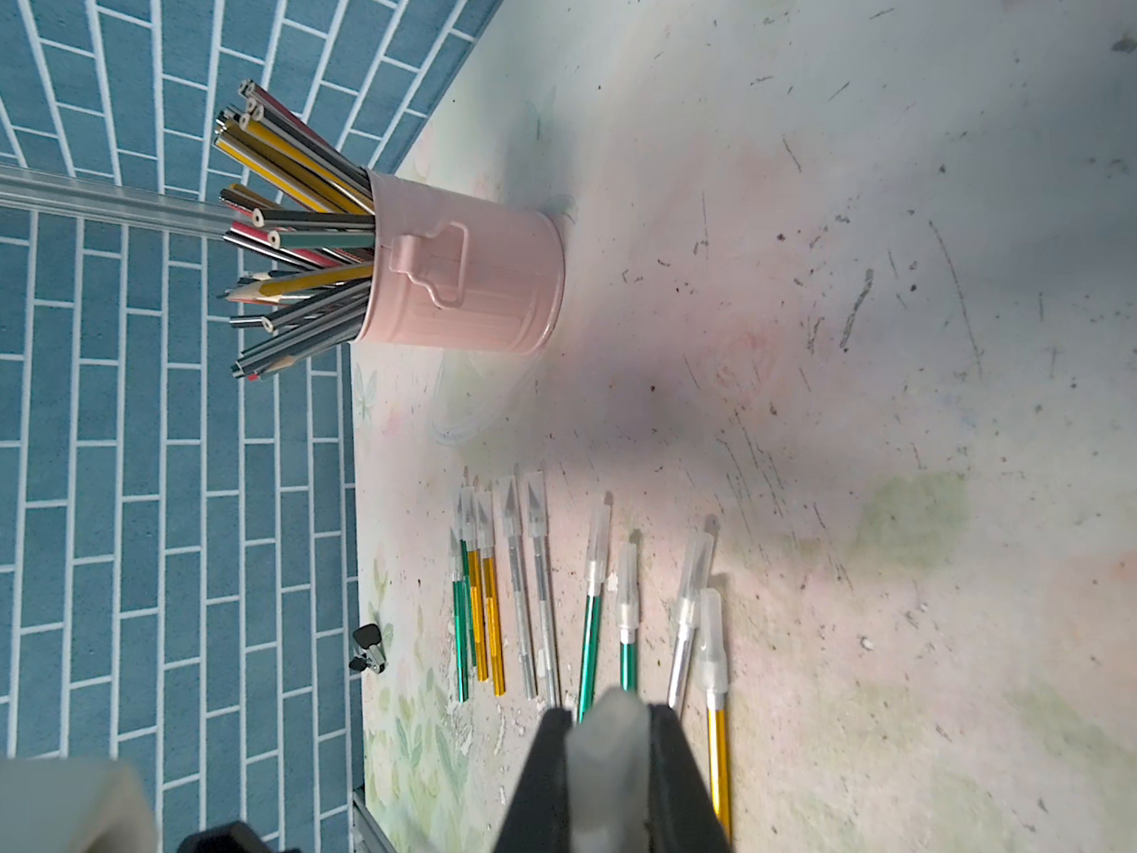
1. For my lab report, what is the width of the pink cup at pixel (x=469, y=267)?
11.2 centimeters wide.
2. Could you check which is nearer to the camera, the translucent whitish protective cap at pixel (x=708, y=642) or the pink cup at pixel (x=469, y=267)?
That's the translucent whitish protective cap.
